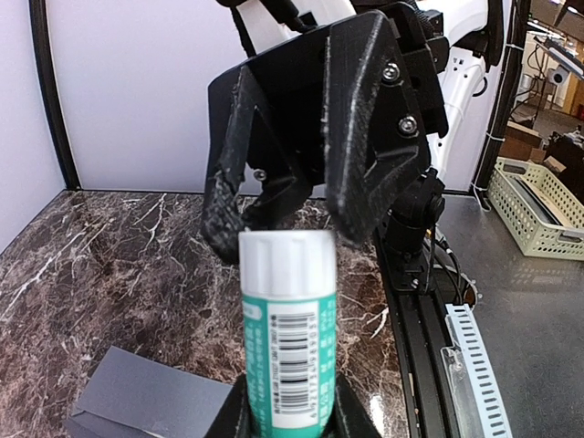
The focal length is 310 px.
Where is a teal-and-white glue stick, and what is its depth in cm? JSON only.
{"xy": [288, 266], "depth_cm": 6.4}
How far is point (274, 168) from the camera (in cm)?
13.4
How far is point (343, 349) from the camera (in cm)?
34.7
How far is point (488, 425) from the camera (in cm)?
24.3
